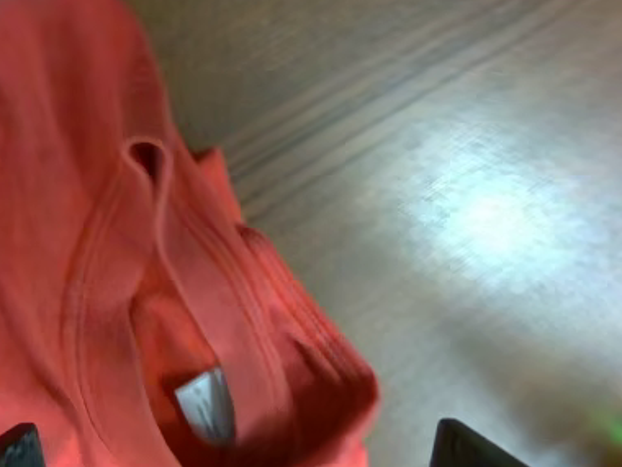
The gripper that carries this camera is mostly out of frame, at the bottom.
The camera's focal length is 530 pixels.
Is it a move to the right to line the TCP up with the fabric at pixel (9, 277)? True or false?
False.
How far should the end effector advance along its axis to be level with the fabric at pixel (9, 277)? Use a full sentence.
To be level with the fabric at pixel (9, 277), the gripper must still advance 9.6 cm.
